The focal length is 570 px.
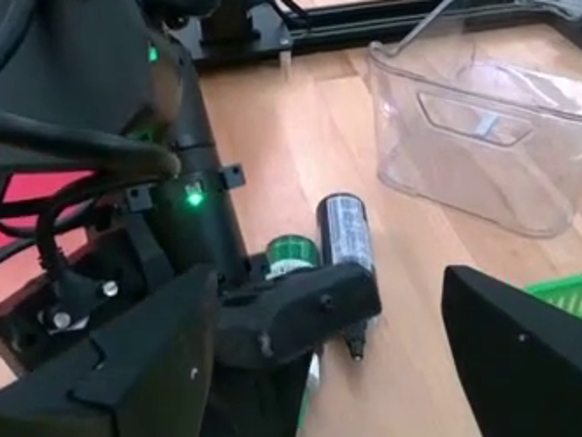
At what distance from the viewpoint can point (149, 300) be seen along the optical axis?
3.44 inches

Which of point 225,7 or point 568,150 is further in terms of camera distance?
point 225,7

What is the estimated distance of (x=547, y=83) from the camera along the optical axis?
0.541 meters

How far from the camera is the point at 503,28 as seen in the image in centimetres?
62.8

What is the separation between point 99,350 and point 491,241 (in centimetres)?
36.7

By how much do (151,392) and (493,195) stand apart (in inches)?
14.33

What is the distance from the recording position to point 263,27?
0.599m

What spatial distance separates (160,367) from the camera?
0.070m

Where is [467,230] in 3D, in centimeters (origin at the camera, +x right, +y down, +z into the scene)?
(12.5, 0.8, 40.6)

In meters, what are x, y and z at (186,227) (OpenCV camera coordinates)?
(-0.042, 0.003, 0.228)

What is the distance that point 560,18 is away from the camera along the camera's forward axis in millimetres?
599

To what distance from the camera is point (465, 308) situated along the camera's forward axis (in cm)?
9.7

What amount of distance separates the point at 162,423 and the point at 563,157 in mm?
342

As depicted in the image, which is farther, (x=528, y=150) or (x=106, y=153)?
(x=528, y=150)

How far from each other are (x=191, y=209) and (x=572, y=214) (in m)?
0.289

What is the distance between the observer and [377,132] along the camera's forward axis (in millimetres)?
421

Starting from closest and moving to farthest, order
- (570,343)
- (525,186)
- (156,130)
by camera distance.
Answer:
(570,343), (156,130), (525,186)

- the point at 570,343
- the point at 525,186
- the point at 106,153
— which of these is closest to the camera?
the point at 570,343

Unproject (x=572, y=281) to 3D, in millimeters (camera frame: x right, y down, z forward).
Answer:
(147, 33, 300)

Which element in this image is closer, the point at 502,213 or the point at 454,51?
the point at 502,213

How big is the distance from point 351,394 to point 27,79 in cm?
23.5

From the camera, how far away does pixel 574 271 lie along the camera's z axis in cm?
37.5

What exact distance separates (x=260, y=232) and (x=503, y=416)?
0.331 metres
